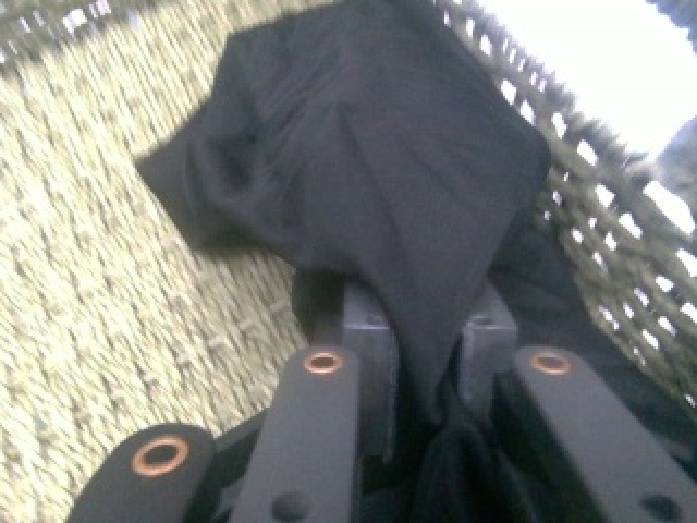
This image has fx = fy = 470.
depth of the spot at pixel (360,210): 0.09 meters
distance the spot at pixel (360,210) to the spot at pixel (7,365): 0.16 meters
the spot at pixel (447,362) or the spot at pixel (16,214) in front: The spot at pixel (447,362)
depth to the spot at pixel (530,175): 0.10 meters
